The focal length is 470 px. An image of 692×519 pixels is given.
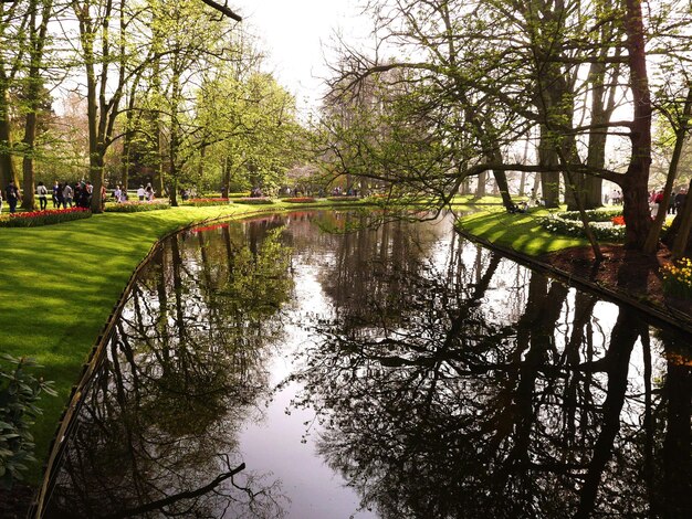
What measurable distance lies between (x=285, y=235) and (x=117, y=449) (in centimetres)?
2215

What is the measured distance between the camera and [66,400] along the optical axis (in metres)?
6.49

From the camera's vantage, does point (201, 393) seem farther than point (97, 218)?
No

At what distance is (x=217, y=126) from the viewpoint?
29203mm

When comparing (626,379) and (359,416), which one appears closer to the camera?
(359,416)

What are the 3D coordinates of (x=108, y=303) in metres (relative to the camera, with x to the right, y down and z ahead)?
(-5.59, 1.03, 11.13)

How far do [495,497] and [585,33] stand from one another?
12.0 meters

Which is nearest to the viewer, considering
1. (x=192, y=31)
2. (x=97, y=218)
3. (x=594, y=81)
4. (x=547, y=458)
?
(x=547, y=458)

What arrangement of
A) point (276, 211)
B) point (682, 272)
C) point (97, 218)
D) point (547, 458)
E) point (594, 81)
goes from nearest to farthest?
point (547, 458) → point (682, 272) → point (594, 81) → point (97, 218) → point (276, 211)

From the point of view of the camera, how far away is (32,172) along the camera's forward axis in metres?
26.2

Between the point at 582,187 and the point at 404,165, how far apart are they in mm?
15107

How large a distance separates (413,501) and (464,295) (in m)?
9.92

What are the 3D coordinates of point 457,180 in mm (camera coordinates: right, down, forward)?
(3028, -2155, 12875)

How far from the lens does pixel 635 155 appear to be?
15.2m

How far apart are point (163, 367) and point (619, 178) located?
49.4ft

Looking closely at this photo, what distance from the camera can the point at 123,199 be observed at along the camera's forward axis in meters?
39.3

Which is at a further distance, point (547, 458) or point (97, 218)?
point (97, 218)

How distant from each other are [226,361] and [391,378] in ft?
10.1

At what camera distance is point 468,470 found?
5.69 metres

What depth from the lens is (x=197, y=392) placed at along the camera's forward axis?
7578 mm

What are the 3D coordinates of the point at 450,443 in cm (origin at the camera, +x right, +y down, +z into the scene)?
(139, 245, 630)

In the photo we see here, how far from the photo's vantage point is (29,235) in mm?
15773

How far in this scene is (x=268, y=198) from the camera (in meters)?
54.0
